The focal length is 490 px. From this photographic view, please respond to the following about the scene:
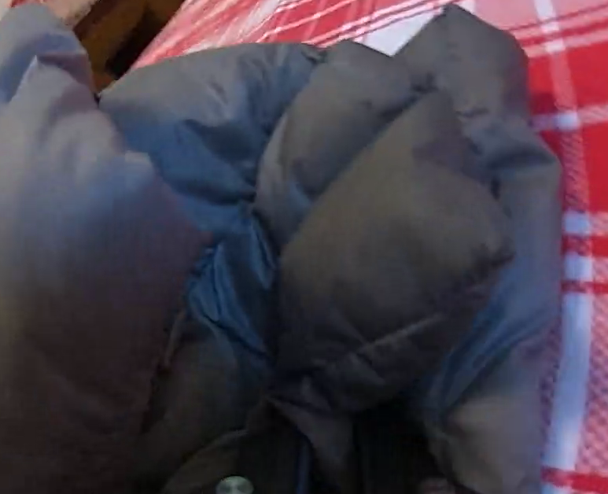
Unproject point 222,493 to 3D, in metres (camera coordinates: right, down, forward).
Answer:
(-0.014, 0.040, 0.070)

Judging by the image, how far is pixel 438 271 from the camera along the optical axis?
0.239 ft

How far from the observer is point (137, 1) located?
6.251ft

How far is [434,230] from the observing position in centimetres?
7.3

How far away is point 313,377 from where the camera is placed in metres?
0.088

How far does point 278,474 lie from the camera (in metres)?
0.079

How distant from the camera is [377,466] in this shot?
0.258 feet

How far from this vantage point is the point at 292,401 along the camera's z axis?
3.57 inches

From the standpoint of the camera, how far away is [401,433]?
0.086m

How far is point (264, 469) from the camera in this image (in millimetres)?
80
